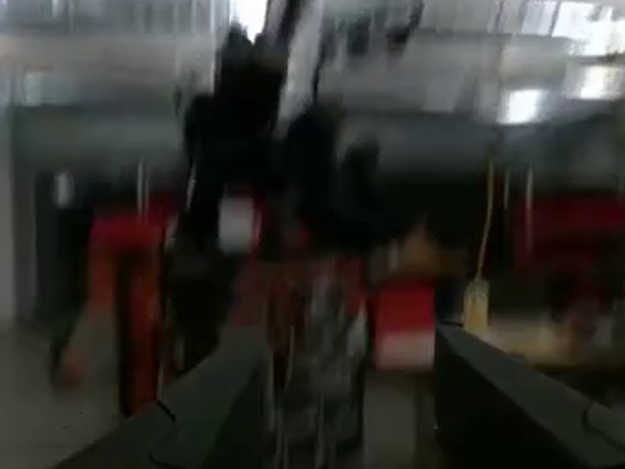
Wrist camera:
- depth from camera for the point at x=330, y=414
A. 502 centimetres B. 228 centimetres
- B. 228 centimetres
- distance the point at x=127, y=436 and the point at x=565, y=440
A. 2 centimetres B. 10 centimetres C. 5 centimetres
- C. 5 centimetres
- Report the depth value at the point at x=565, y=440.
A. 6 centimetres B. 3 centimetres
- A. 6 centimetres
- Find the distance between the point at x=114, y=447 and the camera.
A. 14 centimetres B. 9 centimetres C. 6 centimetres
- C. 6 centimetres
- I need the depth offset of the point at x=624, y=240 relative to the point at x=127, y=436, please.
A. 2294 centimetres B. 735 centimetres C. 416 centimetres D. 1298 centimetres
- C. 416 centimetres
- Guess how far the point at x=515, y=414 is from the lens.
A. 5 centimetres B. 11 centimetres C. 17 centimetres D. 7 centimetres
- D. 7 centimetres
